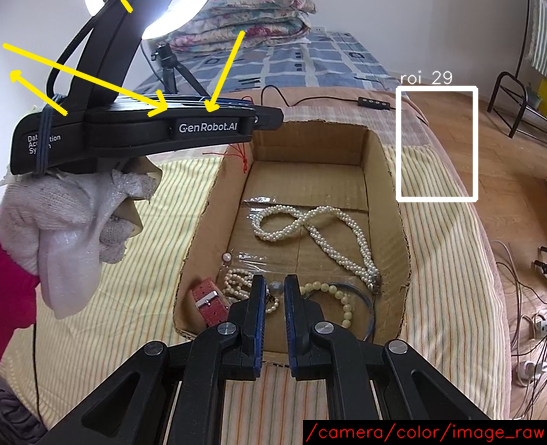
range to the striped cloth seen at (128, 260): 0.26 metres
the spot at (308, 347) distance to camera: 0.07 metres
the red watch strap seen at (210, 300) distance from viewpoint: 0.16 metres
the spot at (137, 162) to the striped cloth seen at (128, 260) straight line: 0.20 metres
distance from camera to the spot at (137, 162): 0.12 metres
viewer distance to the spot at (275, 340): 0.19 metres
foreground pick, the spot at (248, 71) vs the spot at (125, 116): The spot at (125, 116)
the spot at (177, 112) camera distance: 0.08 metres
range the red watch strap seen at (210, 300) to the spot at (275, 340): 0.07 metres
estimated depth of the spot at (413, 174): 0.29 metres
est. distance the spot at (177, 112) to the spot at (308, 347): 0.10 metres
